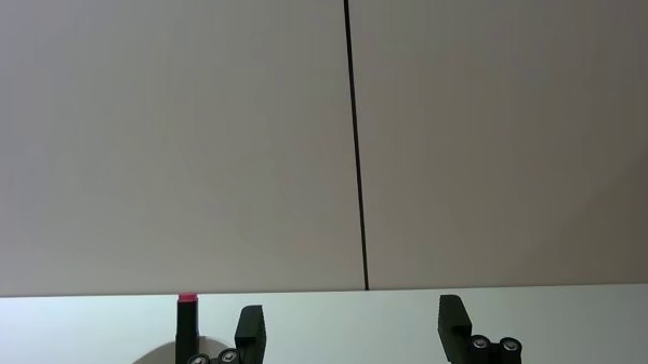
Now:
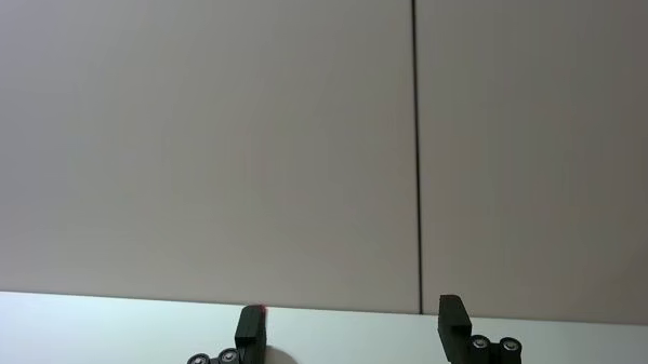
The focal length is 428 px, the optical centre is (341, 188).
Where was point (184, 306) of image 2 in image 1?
[119, 300]
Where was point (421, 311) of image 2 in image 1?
[367, 287]
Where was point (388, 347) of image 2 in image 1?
[336, 325]
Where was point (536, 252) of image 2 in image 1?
[476, 221]
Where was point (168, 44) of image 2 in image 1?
[75, 14]
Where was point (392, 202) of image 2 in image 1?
[332, 178]
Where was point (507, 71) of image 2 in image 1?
[443, 39]
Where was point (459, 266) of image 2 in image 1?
[403, 240]
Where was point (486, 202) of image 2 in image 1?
[426, 174]
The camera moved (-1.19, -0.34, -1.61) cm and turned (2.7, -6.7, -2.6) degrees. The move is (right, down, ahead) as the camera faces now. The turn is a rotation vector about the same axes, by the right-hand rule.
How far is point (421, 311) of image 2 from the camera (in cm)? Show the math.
Same point in image 1: (367, 287)
Lens distortion: small
With the camera's turn undone = (367, 287) rotated by (-2.7, 6.7, 2.6) degrees = (413, 312)
Disparity in x = 413 - 421 = -8 px, too small to triangulate
Depth ≈ 53.0 cm
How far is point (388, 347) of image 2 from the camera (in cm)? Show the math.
Same point in image 1: (336, 325)
Lens distortion: small
With the camera's turn undone = (336, 325) rotated by (-2.7, 6.7, 2.6) degrees = (380, 349)
Disparity in x = 380 - 388 = -8 px, too small to triangulate
Depth ≈ 49.1 cm
